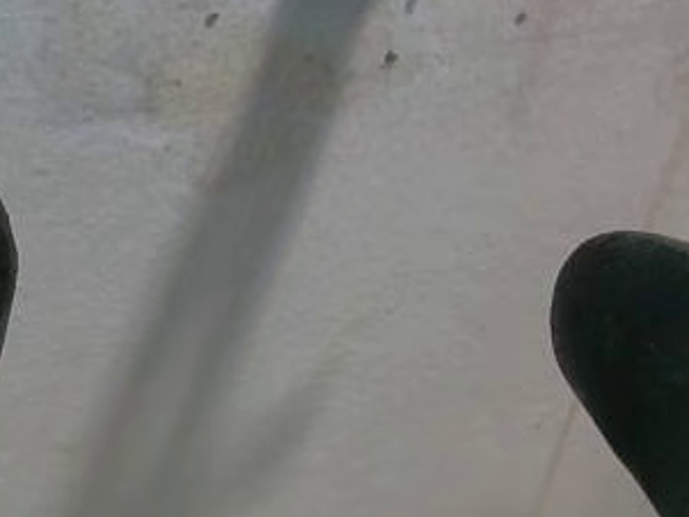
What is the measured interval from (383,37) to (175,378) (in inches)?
5.33

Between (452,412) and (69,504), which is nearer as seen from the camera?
(69,504)

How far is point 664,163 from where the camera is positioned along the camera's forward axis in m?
0.424

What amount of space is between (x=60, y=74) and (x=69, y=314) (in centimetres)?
8.0

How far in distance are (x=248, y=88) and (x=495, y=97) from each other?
105 millimetres

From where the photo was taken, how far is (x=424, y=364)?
404 mm

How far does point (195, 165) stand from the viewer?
27.2 centimetres

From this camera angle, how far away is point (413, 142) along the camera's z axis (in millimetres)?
323

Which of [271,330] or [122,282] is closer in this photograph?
[122,282]

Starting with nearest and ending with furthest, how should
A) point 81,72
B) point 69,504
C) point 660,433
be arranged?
point 660,433 < point 81,72 < point 69,504

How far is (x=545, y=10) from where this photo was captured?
32.4cm

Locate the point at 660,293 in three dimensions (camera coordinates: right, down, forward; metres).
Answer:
(0.029, 0.003, 0.091)

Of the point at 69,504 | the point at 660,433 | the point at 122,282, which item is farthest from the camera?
the point at 69,504

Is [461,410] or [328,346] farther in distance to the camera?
[461,410]

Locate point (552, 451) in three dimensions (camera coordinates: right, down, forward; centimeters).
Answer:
(10.9, 10.3, 52.0)

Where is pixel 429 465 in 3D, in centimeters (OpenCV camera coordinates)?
(3.8, 9.8, 45.2)

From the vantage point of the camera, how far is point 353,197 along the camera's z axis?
321 mm

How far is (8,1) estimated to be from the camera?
0.688 ft

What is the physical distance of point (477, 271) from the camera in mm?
387

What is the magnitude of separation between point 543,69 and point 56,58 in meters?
0.186

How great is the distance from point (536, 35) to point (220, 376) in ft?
0.538

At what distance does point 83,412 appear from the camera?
11.91 inches

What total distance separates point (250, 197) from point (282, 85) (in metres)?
0.039
